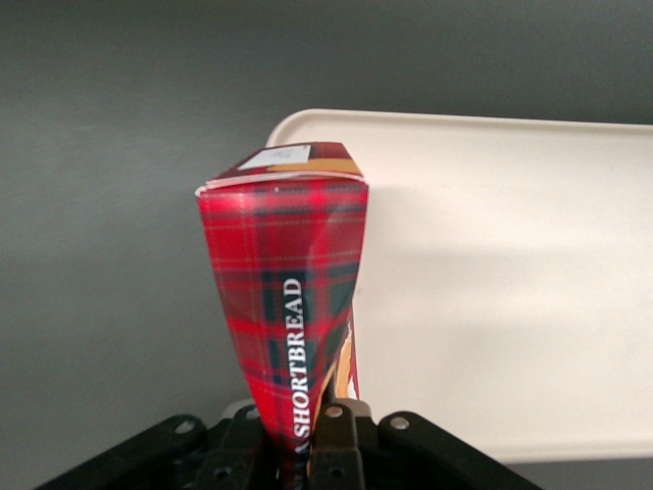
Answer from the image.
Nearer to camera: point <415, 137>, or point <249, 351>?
point <249, 351>
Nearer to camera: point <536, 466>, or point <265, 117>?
point <265, 117>
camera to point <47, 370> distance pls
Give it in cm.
28.6
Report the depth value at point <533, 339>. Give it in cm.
31.3
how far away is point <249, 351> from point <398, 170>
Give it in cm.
21.7
